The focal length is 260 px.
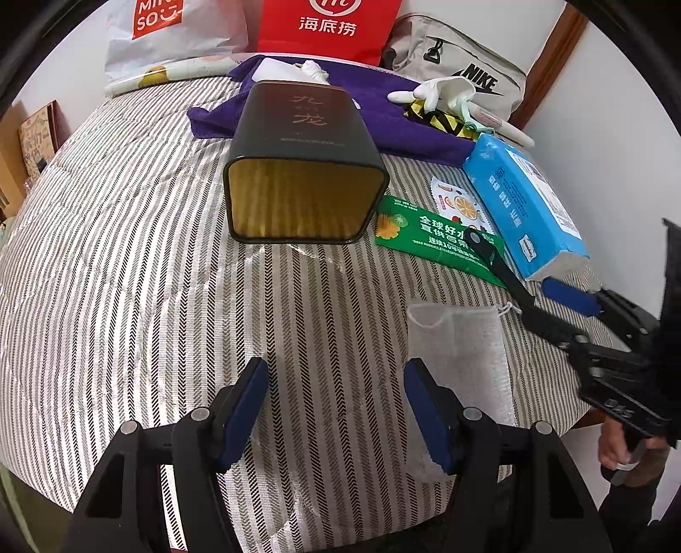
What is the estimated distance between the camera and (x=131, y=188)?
0.147m

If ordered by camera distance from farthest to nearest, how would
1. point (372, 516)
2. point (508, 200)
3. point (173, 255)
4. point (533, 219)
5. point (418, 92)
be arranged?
point (418, 92), point (508, 200), point (533, 219), point (173, 255), point (372, 516)

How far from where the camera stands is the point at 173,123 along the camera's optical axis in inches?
7.59

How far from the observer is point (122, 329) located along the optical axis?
0.109 metres

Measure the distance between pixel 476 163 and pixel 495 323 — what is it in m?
0.180

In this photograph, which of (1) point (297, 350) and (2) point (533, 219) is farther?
(2) point (533, 219)

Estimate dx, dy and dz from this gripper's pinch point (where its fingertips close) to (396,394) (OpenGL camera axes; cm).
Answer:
(3.3, -1.9, -0.1)

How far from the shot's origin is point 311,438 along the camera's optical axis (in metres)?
0.112

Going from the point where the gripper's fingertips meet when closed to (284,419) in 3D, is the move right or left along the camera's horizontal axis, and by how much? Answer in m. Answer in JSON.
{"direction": "left", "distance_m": 0.024}

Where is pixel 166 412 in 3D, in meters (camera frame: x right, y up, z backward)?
(-0.084, -0.058, -0.100)

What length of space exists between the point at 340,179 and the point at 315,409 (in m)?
0.112

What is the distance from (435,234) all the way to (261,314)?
0.136 meters

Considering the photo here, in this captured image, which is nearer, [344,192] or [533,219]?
[344,192]

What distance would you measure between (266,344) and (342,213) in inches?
3.17

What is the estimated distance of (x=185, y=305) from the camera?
12.4cm

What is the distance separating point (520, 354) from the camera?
0.164 meters

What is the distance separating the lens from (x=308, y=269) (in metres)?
0.150

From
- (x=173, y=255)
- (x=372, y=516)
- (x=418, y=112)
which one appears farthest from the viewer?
(x=418, y=112)

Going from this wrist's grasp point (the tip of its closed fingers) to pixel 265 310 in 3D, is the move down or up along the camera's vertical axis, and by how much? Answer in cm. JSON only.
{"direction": "up", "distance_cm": 2.7}

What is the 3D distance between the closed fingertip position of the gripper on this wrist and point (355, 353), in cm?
1.2

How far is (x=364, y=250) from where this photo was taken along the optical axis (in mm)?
166

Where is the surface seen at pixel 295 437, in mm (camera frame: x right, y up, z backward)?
(-20, -68, -111)

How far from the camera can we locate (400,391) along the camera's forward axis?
13.2cm

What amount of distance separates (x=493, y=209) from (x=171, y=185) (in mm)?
293

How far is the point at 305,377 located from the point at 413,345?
6.5 centimetres

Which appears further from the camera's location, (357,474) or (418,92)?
(418,92)

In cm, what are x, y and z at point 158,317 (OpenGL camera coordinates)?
(-9.6, -1.2, -11.8)
